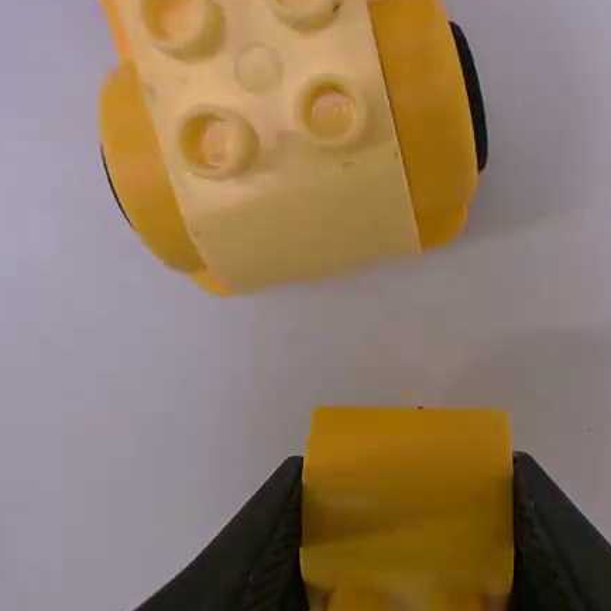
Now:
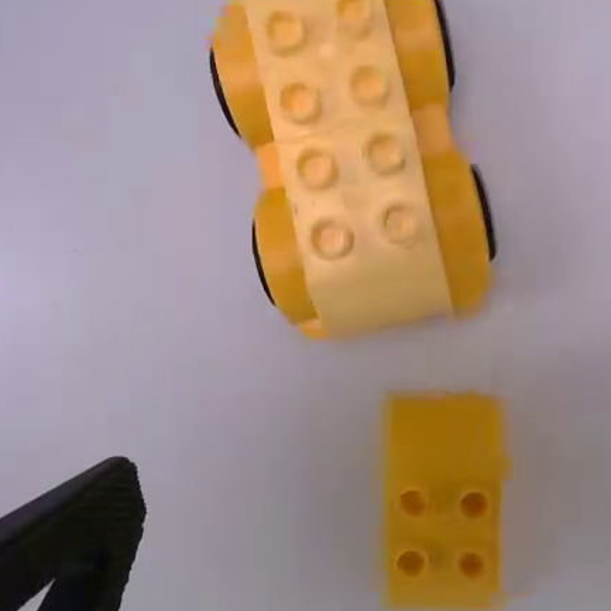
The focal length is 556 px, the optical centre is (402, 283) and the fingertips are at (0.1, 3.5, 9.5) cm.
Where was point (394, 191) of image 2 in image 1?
[323, 57]
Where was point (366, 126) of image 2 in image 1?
out of view
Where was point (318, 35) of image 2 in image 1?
out of view
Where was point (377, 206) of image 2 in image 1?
[295, 85]
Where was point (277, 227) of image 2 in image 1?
[130, 126]
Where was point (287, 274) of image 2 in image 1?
[153, 201]
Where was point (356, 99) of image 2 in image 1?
out of view
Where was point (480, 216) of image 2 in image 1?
[464, 100]
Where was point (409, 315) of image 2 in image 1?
[356, 258]
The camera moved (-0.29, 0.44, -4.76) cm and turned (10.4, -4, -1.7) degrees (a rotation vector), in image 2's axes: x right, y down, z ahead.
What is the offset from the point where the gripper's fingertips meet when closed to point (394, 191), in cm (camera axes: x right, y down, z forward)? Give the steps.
Same point in image 1: (323, 57)
Lens distortion: small
With the camera's turn undone = (323, 57) rotated by (-10.4, 4, 1.7) degrees = (370, 167)
Parallax in x = 370 - 394 = -24 px
Pixels from centre = 370 - 402 = -32 px
Depth = (focal length * move right - pixels from centre * move ahead) / parallax = (556 * (-0.29) - (-32) * (-4.76)) / (-24) = (-161.24 - 152.32) / (-24) = -313.56 / (-24) = 13.1 cm
Right of the camera = (x - centre x) * depth / focal length = (394 - 402) * 13.1 / 556 = -0.2 cm
Down from the camera = (y - centre y) * depth / focal length = (191 - 283) * 13.1 / 556 = -2.2 cm
Offset = (right, down, depth) - fingertips = (-0.2, -2.2, 13.1) - (0.1, 3.5, 9.5) = (-0.3, -5.7, 3.6) cm
Between the fingers? no
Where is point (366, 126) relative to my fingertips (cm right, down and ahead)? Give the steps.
Same point in image 1: out of view, so can't triangulate
Depth by eye ~ 12.6 cm
Right of the camera = (x - centre x) * depth / focal length = (366 - 402) * 12.6 / 556 = -0.8 cm
Down from the camera = (y - centre y) * depth / focal length = (126 - 283) * 12.6 / 556 = -3.6 cm
Offset = (right, down, depth) - fingertips = (-0.8, -3.6, 12.6) - (0.1, 3.5, 9.5) = (-0.9, -7.1, 3.1) cm
Between the fingers? no
